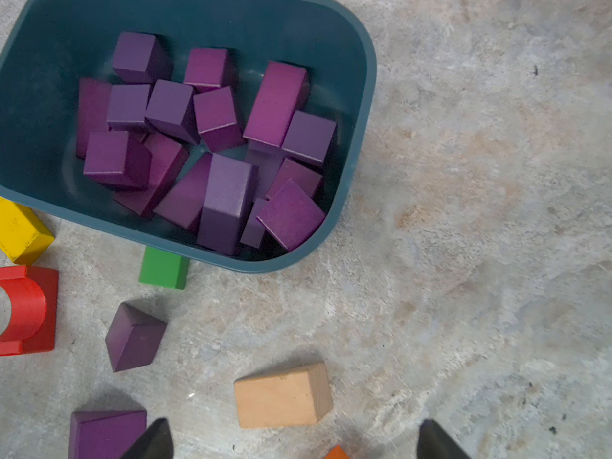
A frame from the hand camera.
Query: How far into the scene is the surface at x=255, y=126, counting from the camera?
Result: 23.2 centimetres
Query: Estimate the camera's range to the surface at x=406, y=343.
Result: 21.9 centimetres
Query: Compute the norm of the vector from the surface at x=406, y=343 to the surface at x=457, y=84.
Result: 18.3 centimetres
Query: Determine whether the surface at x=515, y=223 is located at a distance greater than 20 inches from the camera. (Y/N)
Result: N
